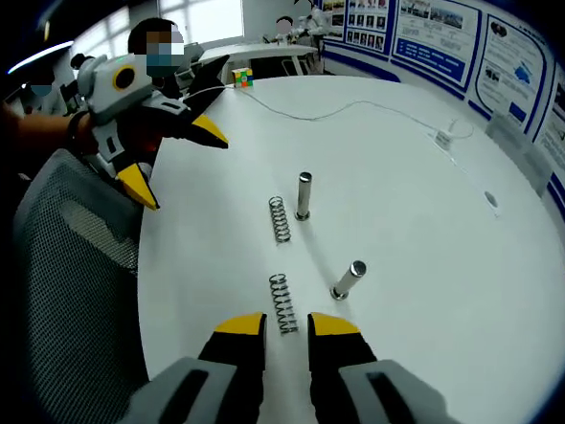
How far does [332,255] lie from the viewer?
0.193 m

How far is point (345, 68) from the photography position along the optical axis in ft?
9.344

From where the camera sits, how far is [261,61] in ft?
7.173

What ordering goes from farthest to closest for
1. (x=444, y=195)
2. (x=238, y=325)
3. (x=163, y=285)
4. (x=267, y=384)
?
(x=444, y=195)
(x=163, y=285)
(x=267, y=384)
(x=238, y=325)

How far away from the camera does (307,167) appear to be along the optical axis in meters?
0.275

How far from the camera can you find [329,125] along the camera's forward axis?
1.167 ft

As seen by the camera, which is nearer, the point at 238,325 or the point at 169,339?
the point at 238,325

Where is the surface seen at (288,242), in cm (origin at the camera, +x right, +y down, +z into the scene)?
(0.6, 3.1, 20.3)

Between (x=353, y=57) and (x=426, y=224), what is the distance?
142.13 inches

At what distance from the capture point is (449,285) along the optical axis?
0.519 ft

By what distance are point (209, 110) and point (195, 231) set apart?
36.2 centimetres

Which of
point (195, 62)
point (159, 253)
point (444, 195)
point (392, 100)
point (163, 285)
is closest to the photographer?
point (163, 285)

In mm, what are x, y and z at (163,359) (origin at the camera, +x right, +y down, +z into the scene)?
(-112, 135, 125)

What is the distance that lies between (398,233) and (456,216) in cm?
12.5

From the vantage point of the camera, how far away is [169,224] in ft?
0.723

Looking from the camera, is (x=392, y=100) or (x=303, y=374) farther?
(x=392, y=100)

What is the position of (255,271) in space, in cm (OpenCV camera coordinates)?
(-2.6, 5.6, 18.4)

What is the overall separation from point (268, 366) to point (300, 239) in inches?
4.97

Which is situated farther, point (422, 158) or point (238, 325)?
point (422, 158)

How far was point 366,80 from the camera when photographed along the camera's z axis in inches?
24.99

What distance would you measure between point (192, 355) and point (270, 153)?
27.9 cm

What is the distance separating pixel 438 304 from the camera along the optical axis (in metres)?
0.148

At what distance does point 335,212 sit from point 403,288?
0.375 ft
